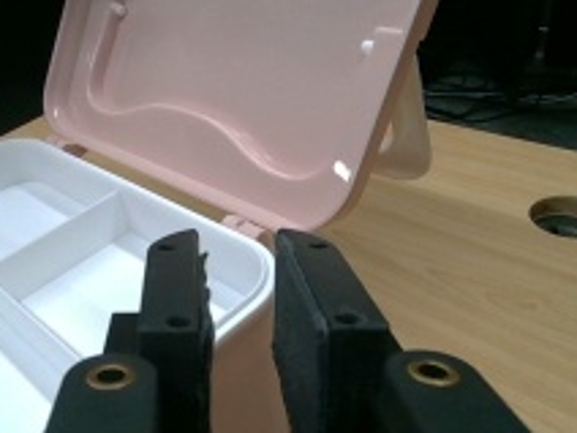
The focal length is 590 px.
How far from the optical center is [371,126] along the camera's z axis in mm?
260

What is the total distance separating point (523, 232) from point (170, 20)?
273 millimetres

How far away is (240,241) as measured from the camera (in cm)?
22.7

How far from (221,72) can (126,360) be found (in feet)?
0.84

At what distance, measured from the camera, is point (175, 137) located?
31.3 cm

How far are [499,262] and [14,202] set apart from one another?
30.4 cm

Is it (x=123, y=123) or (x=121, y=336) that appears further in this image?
(x=123, y=123)

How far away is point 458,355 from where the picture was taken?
34.5cm

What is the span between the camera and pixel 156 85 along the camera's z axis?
1.067 feet

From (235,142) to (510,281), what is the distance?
8.02 inches

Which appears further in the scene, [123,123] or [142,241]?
[123,123]

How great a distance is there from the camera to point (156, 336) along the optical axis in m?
0.07

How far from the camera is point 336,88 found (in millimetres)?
273

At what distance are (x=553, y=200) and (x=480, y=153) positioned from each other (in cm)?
7.7

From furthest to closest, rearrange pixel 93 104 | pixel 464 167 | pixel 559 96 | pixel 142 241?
pixel 559 96 → pixel 464 167 → pixel 93 104 → pixel 142 241

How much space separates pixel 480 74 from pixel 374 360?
2157mm

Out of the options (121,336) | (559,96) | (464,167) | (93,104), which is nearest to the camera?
(121,336)

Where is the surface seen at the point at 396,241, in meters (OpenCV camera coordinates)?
(0.073, 0.017, 0.432)

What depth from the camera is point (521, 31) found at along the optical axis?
6.779 ft

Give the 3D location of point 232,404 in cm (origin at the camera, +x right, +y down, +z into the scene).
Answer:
(-2.1, 6.9, 21.4)

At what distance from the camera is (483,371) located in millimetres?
335

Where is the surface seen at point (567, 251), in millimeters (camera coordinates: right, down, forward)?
(175, 23, 411)

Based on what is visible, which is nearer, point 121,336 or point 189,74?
point 121,336
